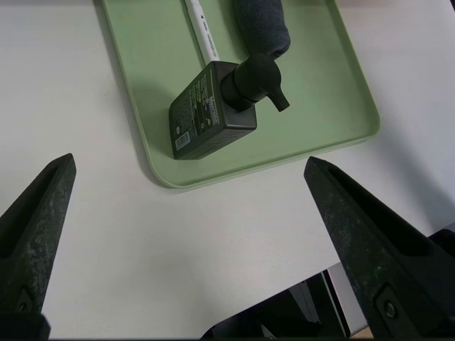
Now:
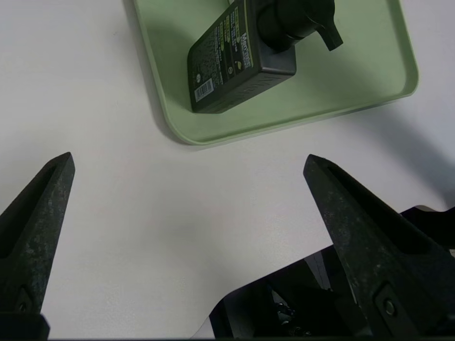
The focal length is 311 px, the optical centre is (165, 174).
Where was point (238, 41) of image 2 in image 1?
[206, 102]
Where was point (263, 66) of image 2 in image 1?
[227, 124]
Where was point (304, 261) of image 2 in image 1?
[290, 294]
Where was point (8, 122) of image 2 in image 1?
[10, 174]
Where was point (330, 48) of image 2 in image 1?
[279, 109]
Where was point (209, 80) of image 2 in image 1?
[186, 132]
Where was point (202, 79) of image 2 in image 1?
[181, 131]
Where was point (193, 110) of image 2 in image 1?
[175, 157]
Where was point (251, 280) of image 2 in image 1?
[234, 313]
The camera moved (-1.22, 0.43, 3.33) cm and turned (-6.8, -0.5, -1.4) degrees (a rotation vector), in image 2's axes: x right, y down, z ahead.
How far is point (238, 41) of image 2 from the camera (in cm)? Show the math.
Match in image 1: (206, 102)
Lens distortion: small
With the camera's turn undone = (206, 102) rotated by (6.8, 0.5, 1.4) degrees = (213, 63)
Shift in x = 213 - 238 = -25 px
Pixels from centre = 213 - 165 = 48 px
Depth = (focal length * move right - pixels from centre * move ahead) / shift = (311 * (-1.22) - 48 * 3.33) / (-25) = (-379.42 - 159.84) / (-25) = -539.26 / (-25) = 21.6 cm
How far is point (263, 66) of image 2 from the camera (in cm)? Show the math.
Match in image 1: (227, 124)
Lens distortion: small
With the camera's turn undone = (227, 124) rotated by (6.8, 0.5, 1.4) degrees = (233, 87)
Shift in x = 233 - 263 = -30 px
Pixels from centre = 233 - 165 = 68 px
Depth = (focal length * move right - pixels from centre * move ahead) / shift = (311 * (-1.22) - 68 * 3.33) / (-30) = (-379.42 - 226.44) / (-30) = -605.86 / (-30) = 20.2 cm
